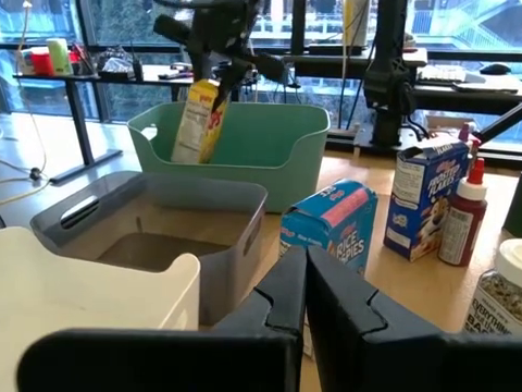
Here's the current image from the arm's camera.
The span of the blue cereal box @ (434, 162) from edge to edge is 6 cm.
From the camera's viewpoint, the farther of the teal bin @ (270, 147) and the grey bin @ (141, 218) is the teal bin.
The length of the blue cereal box @ (434, 162) is about 13 cm.
The z-distance from the camera to the blue cereal box @ (434, 162) is 35 cm.
